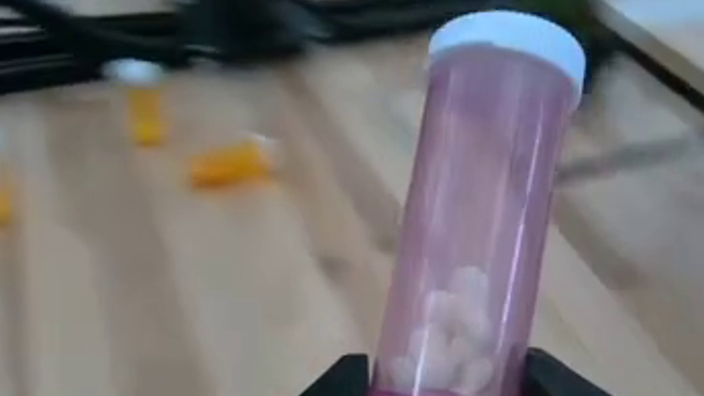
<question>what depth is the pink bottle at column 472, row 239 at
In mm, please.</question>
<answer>102 mm or so.</answer>
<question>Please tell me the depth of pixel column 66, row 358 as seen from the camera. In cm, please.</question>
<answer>37.4 cm, roughly.</answer>
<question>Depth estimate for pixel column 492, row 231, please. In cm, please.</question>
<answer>That's 10.3 cm.</answer>
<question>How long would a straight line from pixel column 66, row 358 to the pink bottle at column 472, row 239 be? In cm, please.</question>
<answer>roughly 33.8 cm</answer>
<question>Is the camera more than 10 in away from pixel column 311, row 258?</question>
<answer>yes</answer>
